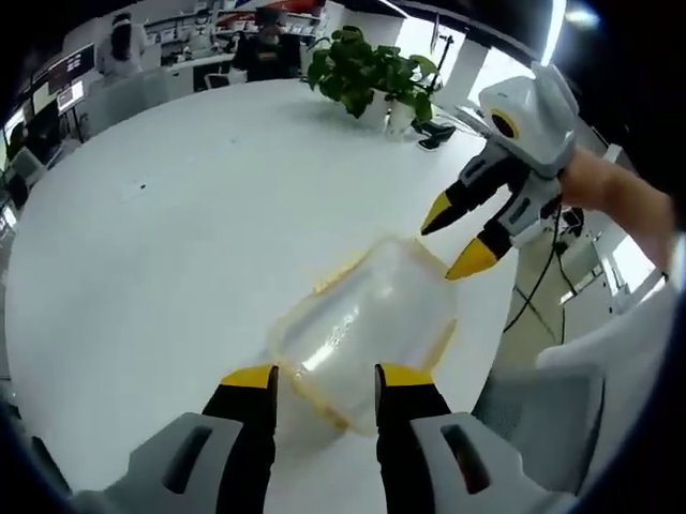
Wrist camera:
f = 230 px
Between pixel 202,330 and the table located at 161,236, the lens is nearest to pixel 202,330.
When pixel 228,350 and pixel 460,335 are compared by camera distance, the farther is pixel 460,335.
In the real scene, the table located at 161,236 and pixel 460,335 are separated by 0.427m, point to point.
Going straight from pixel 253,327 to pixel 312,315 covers 0.063m.
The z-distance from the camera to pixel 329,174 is 0.383m.
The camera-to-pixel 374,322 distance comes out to 0.245m.
